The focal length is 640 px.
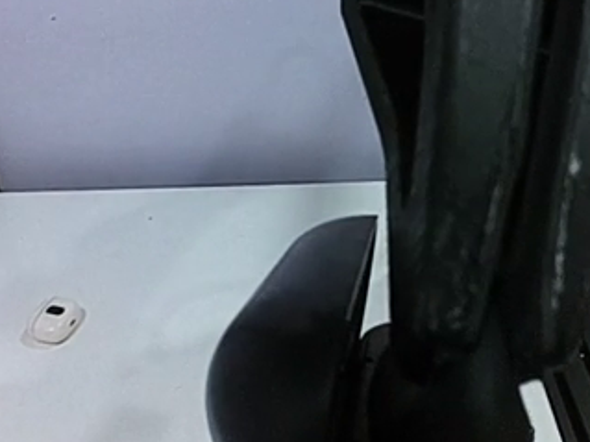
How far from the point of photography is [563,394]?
1.484 ft

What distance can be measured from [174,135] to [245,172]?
11.1 cm

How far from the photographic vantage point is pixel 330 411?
0.268 feet

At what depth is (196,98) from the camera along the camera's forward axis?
840mm

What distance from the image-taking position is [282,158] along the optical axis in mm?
870

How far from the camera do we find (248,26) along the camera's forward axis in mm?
785

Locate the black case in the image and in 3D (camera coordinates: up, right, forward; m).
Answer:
(291, 378), at (-0.021, -0.001, 0.086)

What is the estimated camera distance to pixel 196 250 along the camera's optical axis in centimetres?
69.9

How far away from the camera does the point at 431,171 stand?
0.056 meters

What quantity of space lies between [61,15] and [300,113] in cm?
35.9

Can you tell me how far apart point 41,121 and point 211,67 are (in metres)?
0.281

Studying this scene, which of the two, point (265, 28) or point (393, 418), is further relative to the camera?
point (265, 28)

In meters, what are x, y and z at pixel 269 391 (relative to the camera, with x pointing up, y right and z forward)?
(-0.023, -0.004, 0.085)

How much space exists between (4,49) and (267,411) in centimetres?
90.3

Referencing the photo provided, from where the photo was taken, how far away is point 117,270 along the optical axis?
680 mm

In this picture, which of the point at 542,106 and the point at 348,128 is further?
the point at 348,128

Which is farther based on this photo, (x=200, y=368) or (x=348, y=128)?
(x=348, y=128)

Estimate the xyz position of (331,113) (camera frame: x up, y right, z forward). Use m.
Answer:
(0.142, 0.048, 0.832)

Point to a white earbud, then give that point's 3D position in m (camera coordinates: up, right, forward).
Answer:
(54,322), at (-0.100, -0.231, 0.577)
